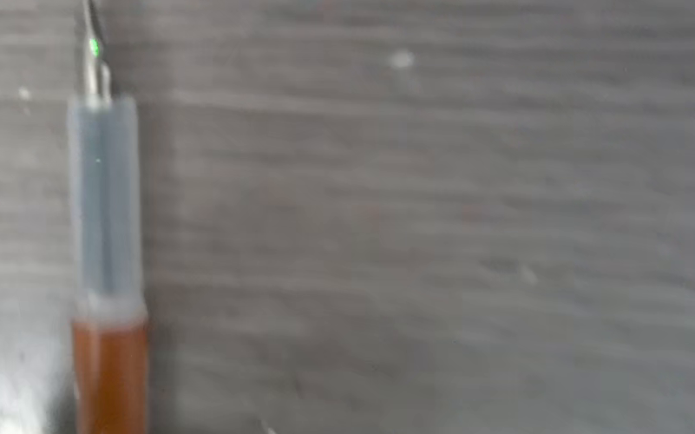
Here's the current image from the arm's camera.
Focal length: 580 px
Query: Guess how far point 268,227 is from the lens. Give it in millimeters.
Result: ~91mm
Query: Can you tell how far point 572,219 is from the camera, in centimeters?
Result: ~9.7cm
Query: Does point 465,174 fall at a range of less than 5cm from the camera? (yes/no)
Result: No
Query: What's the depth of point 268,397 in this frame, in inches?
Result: ~3.8in
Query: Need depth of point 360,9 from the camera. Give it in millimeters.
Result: ~87mm
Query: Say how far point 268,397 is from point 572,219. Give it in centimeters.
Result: ~4.9cm
